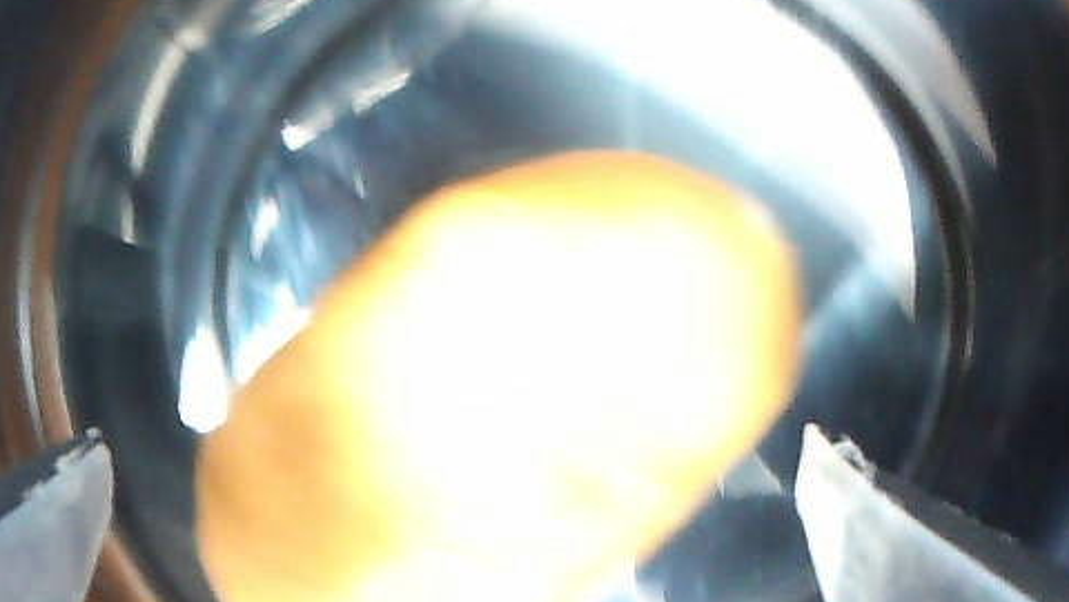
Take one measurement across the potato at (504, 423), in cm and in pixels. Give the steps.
Real span ≈ 5.2 cm
Edges: (351, 269), (640, 559)
Apparent span = √((640 - 351)² + (559 - 269)²) = 409 px
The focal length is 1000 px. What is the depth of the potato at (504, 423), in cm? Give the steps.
Depth = focal length × real span / apparent span = 1000 × 5.2 / 409 = 12.7 cm
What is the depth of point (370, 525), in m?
0.123
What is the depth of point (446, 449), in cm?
12.1
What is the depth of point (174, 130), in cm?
18.0
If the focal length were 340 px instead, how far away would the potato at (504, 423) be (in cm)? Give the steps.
Depth = focal length × real span / apparent span = 340 × 5.2 / 409 = 4.3 cm
